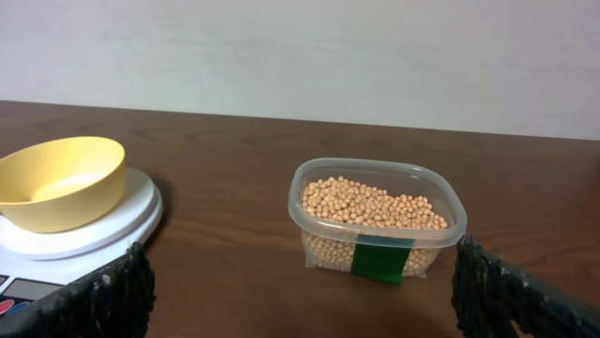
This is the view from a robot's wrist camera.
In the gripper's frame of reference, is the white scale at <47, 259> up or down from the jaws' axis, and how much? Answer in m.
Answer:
Down by 0.113 m.
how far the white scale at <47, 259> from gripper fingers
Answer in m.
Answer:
0.283 m.
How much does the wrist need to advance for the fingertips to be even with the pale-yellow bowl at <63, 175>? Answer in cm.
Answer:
22.3 cm.
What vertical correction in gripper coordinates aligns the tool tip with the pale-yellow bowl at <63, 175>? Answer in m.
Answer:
Down by 0.073 m.
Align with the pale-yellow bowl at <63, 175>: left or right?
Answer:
Left.
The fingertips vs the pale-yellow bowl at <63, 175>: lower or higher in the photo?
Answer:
Lower.
